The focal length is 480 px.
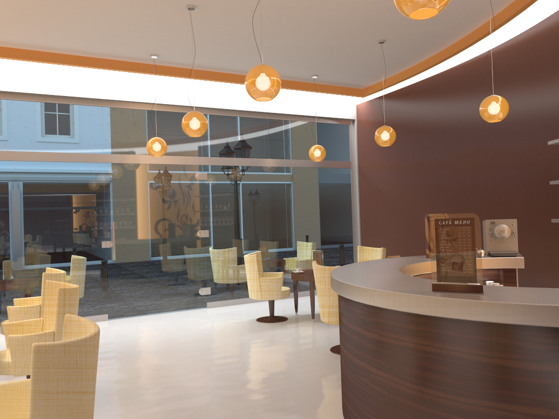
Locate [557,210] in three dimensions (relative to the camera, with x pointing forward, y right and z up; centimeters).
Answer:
(567, 326, -1)

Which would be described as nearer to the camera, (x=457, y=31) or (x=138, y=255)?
(x=457, y=31)

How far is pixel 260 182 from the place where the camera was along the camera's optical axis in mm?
8971

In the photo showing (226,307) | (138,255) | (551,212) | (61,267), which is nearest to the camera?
(551,212)

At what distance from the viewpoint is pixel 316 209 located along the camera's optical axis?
9.53 metres

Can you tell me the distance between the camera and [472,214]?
8.27ft

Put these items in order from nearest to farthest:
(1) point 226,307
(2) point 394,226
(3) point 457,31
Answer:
1. (3) point 457,31
2. (1) point 226,307
3. (2) point 394,226

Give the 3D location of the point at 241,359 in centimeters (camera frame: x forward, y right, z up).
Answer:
(528, -41, -163)

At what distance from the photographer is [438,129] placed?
26.0 ft

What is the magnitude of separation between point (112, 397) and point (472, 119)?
19.8 ft

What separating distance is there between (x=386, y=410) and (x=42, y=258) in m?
6.12

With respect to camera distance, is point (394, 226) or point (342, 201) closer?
point (394, 226)

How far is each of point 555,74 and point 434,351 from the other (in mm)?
4579

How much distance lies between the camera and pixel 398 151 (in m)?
8.86

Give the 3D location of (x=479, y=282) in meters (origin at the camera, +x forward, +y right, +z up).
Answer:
(2.51, 1.03, -0.38)

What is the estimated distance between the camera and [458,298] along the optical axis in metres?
2.37

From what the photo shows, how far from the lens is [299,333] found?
6355mm

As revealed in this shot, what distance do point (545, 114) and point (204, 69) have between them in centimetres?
501

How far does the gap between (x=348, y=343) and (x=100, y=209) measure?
559 cm

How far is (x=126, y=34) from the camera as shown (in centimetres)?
635

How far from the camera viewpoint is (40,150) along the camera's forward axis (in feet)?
23.9

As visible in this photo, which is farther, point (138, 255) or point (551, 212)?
point (138, 255)

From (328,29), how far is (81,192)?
4.44 m
